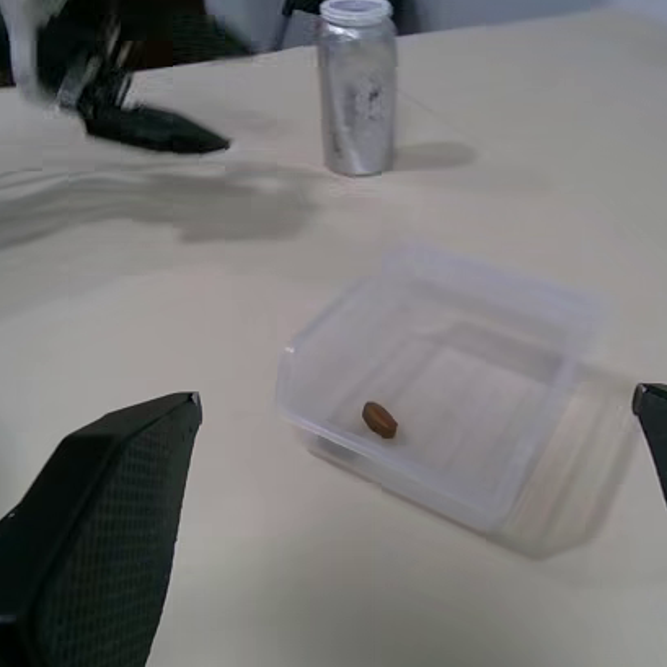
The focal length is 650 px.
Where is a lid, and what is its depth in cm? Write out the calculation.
Location: (351, 10)
Edges: (320, 11), (392, 11)
Span in the image = 392 − 320 = 72 px
Physical span ≈ 4.6 cm
Depth = focal length × physical span ÷ span in the image = 650 × 4.6 ÷ 72 = 41.5 cm
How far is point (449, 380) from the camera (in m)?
0.31
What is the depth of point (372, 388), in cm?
30.2
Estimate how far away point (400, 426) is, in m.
0.28
